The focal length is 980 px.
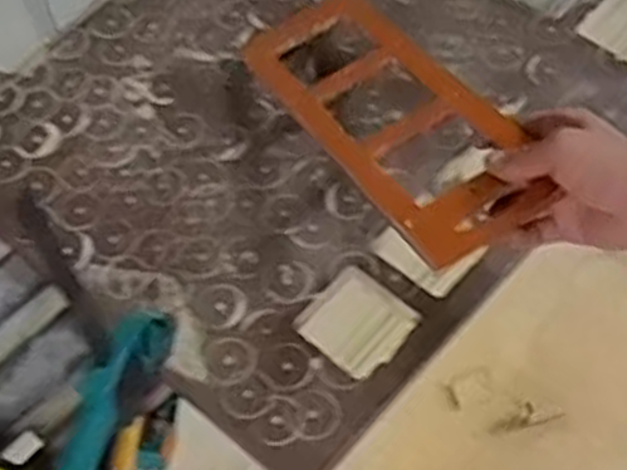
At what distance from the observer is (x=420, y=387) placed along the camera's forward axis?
162.4cm

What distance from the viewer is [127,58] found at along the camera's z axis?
85.3 centimetres

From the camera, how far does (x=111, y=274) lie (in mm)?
732

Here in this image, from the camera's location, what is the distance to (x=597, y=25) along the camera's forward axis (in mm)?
2218

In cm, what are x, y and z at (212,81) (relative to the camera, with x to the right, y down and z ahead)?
(-8.4, -12.8, 83.0)

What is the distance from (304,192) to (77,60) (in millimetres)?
244

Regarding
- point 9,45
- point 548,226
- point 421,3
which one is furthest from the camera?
point 9,45

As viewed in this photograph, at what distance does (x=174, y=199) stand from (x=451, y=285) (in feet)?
0.742

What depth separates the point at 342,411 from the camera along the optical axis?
2.175ft

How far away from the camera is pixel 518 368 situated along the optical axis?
165.2 centimetres

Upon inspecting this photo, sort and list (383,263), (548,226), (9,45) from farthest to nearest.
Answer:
(9,45) > (383,263) > (548,226)

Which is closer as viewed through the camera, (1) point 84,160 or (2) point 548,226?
(2) point 548,226

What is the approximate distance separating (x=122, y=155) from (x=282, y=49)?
157 mm

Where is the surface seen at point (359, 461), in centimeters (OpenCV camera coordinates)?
(7.4, 36.1, 155.3)

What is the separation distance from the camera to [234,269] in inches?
28.81

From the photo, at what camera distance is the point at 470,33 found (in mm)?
849

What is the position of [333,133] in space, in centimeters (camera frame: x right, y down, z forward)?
(1.5, -7.3, 71.8)

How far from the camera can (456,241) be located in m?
0.624

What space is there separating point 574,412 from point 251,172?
40.37 inches

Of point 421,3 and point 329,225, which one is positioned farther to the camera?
point 421,3

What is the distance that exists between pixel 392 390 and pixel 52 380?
0.245 metres

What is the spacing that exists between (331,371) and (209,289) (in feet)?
0.373
